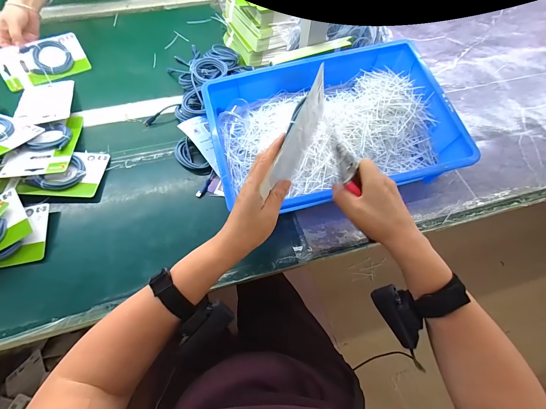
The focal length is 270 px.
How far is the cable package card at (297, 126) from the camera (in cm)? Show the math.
Edge pixels: (323, 65), (262, 199)
True span ≈ 19.2 cm
Span in the image = sqrt((323 - 262)^2 + (199 - 65)^2) = 147 px
Distance from the camera = focal length * true span / span in the image = 270 * 19.2 / 147 = 35.3 cm
